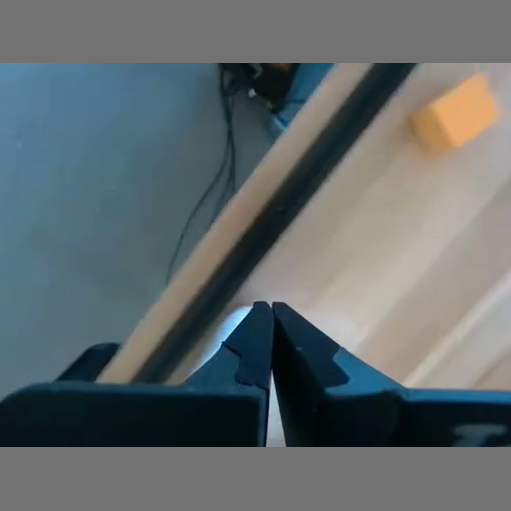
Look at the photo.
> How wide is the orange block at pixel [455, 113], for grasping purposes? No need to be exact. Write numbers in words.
three centimetres
